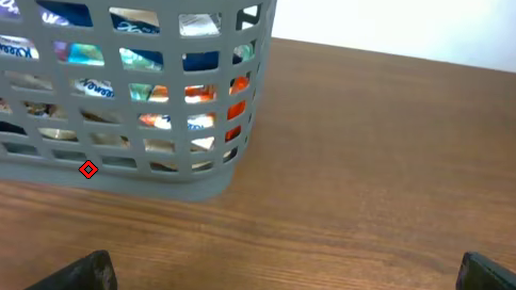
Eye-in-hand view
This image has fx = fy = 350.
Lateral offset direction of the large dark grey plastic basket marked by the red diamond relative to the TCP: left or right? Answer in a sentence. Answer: Measured against the claw, the large dark grey plastic basket marked by the red diamond lies left.
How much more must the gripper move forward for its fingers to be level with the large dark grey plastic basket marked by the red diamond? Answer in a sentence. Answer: The approach depth from the fingertips to the large dark grey plastic basket marked by the red diamond is about 166 millimeters.
